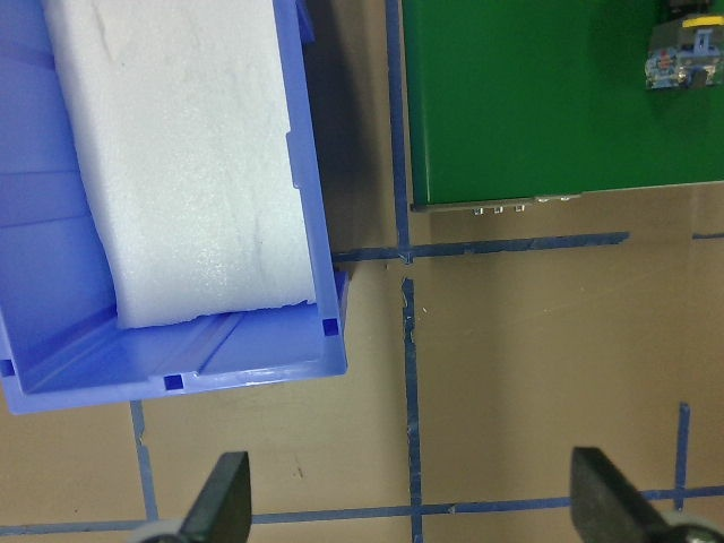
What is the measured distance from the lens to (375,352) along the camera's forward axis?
17.55 inches

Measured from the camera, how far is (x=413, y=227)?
1.394 feet

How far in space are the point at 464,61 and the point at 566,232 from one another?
170 mm

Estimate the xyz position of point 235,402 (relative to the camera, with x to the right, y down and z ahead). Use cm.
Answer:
(-11.2, 11.1, 45.4)

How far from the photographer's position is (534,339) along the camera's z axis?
0.444 m

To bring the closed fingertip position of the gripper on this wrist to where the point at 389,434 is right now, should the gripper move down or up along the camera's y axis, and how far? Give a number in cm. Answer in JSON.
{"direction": "down", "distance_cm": 8.4}

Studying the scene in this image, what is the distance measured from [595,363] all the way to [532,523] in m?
0.161

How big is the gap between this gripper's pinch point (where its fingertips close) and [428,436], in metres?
0.316

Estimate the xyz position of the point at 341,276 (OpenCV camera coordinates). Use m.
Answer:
(-0.019, 0.002, 0.411)

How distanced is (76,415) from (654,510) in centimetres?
47.1

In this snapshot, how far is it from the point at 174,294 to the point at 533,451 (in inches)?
13.12

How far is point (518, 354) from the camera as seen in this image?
1.467ft

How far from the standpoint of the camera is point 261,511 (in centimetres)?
47.6

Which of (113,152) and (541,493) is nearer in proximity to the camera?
(113,152)

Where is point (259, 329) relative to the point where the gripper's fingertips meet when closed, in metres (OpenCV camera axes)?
(-0.086, -0.018, 0.205)

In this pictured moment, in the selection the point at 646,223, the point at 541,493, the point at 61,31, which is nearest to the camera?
the point at 61,31

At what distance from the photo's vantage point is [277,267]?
397mm

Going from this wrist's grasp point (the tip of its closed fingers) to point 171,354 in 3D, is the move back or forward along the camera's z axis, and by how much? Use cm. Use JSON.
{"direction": "forward", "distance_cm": 17.7}

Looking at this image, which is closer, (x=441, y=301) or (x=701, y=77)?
(x=701, y=77)

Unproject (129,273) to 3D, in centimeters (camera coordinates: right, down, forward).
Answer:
(-17.8, 0.0, 39.7)

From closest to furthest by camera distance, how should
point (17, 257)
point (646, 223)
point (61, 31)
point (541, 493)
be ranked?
point (17, 257) < point (61, 31) < point (646, 223) < point (541, 493)

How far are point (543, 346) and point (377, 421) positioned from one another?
6.16 inches

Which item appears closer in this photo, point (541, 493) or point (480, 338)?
point (480, 338)

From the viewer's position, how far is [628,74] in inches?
13.20

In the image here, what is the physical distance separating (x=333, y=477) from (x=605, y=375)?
25.5 cm

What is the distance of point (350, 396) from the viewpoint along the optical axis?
454mm

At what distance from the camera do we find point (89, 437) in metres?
0.460
